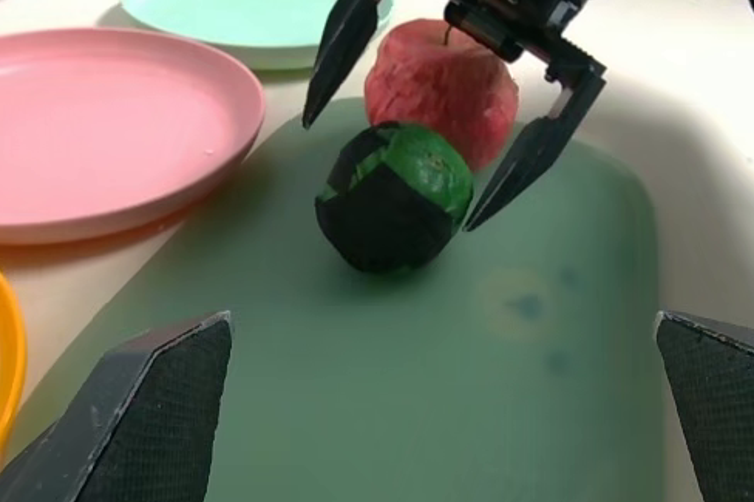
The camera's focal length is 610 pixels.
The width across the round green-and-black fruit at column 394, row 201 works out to 2.3 in.
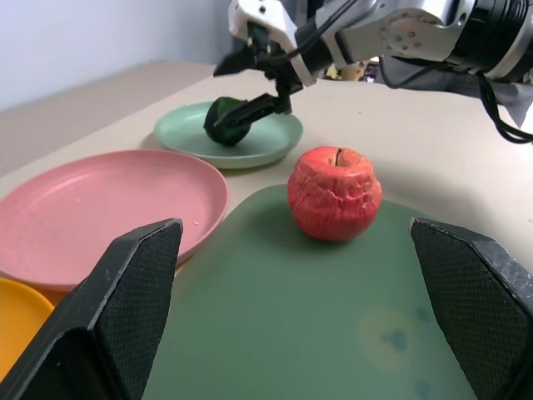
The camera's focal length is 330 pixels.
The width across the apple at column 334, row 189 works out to 2.9 in.
